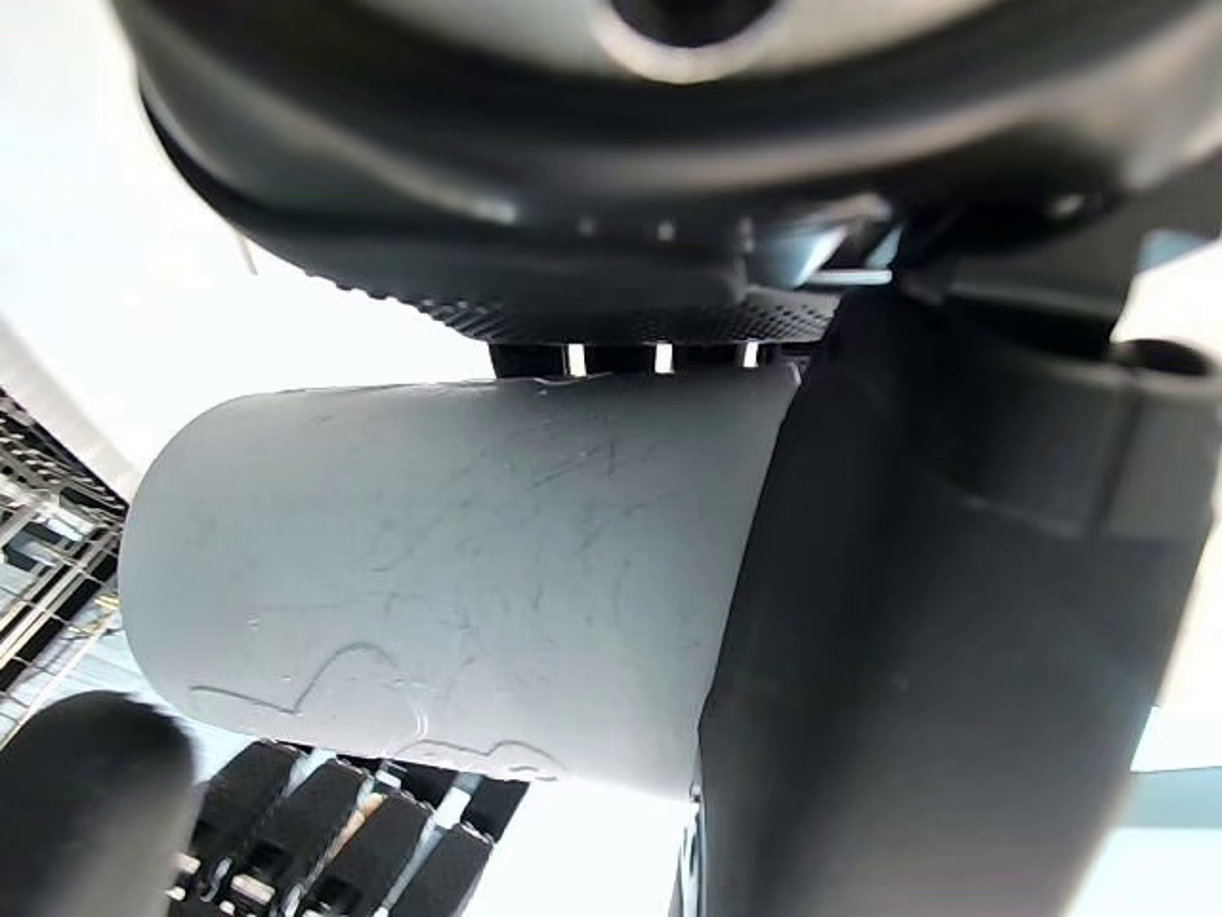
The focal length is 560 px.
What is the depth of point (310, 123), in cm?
4.4
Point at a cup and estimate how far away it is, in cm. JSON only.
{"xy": [461, 574], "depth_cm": 7.8}
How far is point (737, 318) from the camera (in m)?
0.076
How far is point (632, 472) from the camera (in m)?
0.074
